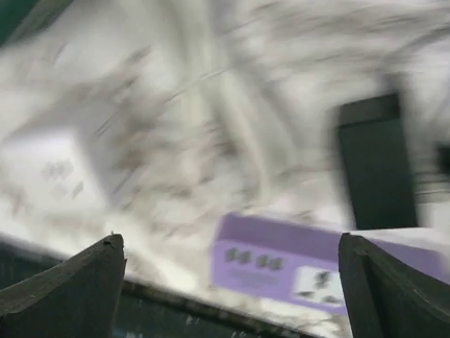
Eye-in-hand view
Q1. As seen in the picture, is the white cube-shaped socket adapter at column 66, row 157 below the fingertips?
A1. No

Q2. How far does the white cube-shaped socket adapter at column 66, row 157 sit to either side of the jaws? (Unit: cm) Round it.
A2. Left 10 cm

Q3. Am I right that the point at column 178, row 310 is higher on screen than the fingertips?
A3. No

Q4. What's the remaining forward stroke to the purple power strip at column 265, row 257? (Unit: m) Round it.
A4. 0.06 m

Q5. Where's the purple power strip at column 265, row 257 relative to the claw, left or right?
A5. Right

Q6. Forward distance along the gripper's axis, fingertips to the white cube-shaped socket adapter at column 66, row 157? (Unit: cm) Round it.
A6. 8 cm

